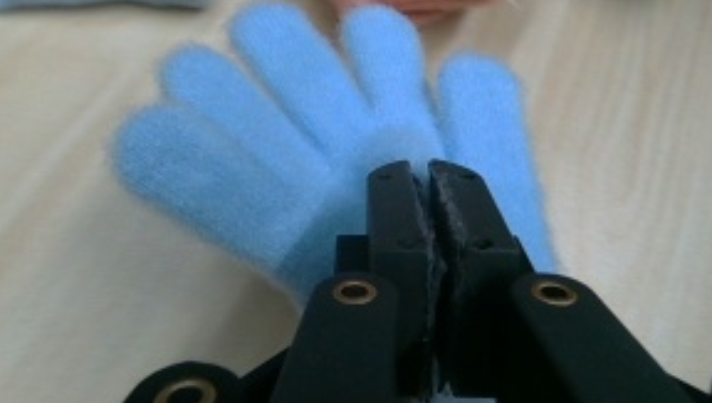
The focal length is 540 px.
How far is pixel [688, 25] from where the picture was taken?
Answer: 211 mm
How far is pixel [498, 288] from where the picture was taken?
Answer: 77 mm
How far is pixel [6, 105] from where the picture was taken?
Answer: 157 mm
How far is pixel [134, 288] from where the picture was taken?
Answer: 141 mm
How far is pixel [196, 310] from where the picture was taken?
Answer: 141 mm
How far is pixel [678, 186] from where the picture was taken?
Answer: 177 mm
